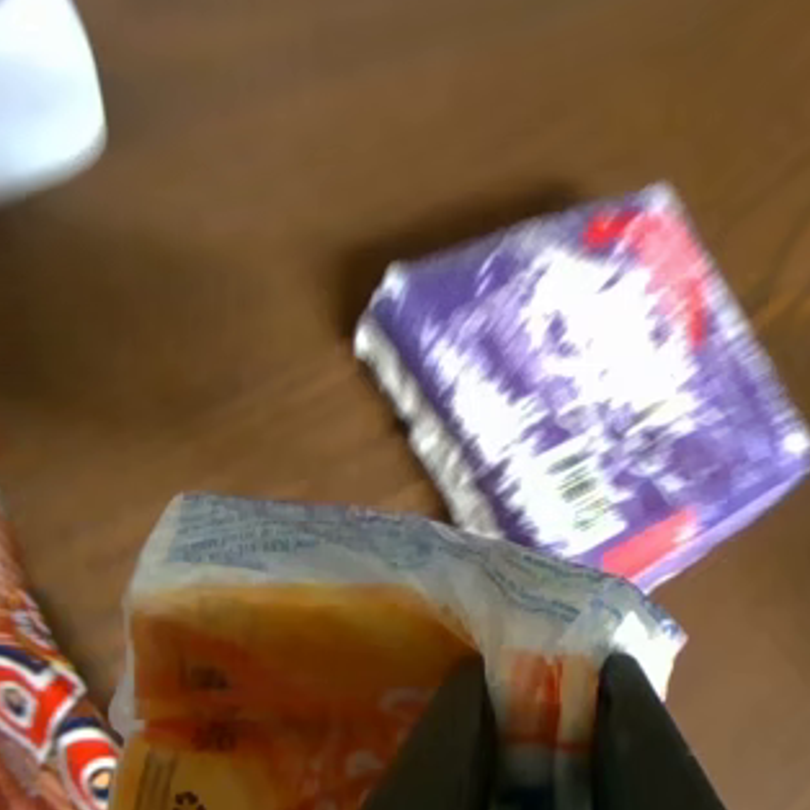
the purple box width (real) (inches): 5.0
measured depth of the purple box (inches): 10.7
